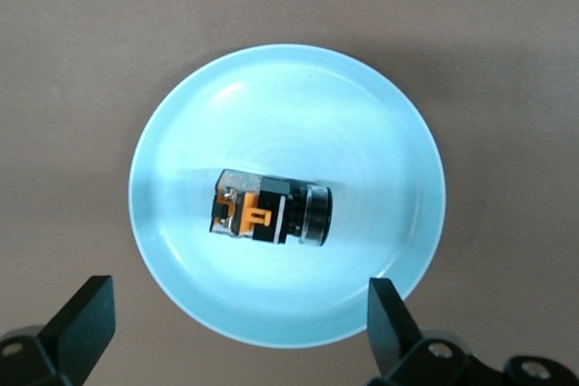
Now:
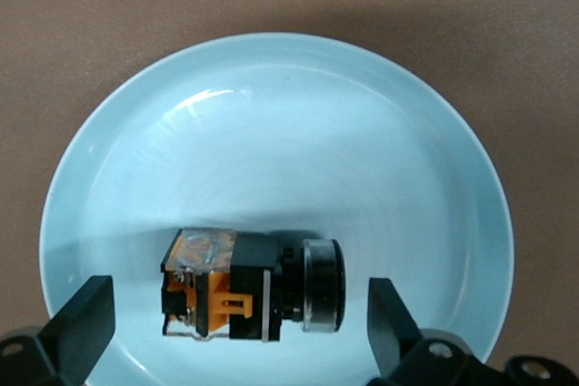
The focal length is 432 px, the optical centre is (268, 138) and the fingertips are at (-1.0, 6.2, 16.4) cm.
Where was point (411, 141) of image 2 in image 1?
[387, 128]
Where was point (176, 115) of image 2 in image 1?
[232, 91]
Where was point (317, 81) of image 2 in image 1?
[329, 81]
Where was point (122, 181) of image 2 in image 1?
[189, 132]
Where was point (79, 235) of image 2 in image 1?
[156, 164]
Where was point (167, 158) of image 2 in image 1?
[222, 119]
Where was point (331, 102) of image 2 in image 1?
[337, 96]
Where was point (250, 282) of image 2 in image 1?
[271, 203]
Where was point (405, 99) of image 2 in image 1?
[385, 99]
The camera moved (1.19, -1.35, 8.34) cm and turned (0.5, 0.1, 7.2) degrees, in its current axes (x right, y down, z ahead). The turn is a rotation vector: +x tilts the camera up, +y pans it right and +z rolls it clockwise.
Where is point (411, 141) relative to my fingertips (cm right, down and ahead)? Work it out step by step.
Match in image 1: (387, 128)
Lens distortion: small
Without the rotation = (387, 128) rotated by (-0.5, -0.1, -7.2) degrees = (384, 117)
Disparity in x = 384 - 411 = -27 px
Pixels from centre = 384 - 268 = 116 px
Depth = (focal length * move right - pixels from centre * move ahead) / disparity = (432 * 1.19 - 116 * 8.34) / (-27) = (514.08 - 967.44) / (-27) = -453.36 / (-27) = 16.8 cm
Right of the camera = (x - centre x) * depth / focal length = (411 - 268) * 16.8 / 432 = 5.6 cm
Down from the camera = (y - centre y) * depth / focal length = (141 - 138) * 16.8 / 432 = 0.1 cm
From the fingertips = (right, down, depth) - fingertips = (5.6, 0.1, 16.8) - (-1.0, 6.2, 16.4) = (6.6, -6.1, 0.4) cm
Is that point where the fingertips would close? no
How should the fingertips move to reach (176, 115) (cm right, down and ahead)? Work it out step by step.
Match in image 1: (232, 91)
Lens distortion: small
Without the rotation = (232, 91) rotated by (-0.5, -0.1, -7.2) degrees = (226, 100)
Disparity in x = 226 - 176 = 50 px
Pixels from centre = 226 - 268 = -42 px
Depth = (focal length * move right - pixels from centre * move ahead) / disparity = (432 * 1.19 - (-42) * 8.34) / 50 = (514.08 - (-350.28)) / 50 = 864.36 / 50 = 17.3 cm
Right of the camera = (x - centre x) * depth / focal length = (176 - 268) * 17.3 / 432 = -3.7 cm
Down from the camera = (y - centre y) * depth / focal length = (115 - 138) * 17.3 / 432 = -0.9 cm
From the fingertips = (right, down, depth) - fingertips = (-3.7, -0.9, 17.3) - (-1.0, 6.2, 16.4) = (-2.7, -7.1, 0.9) cm
Is that point where the fingertips would close? no
